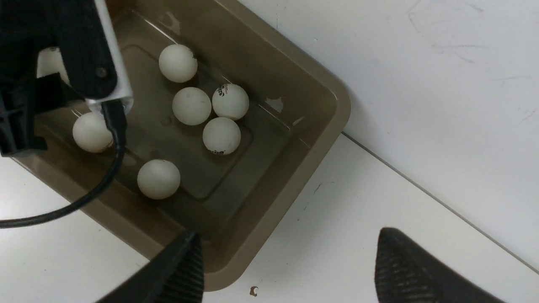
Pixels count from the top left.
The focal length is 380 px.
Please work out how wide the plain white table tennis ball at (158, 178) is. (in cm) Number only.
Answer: 4.1
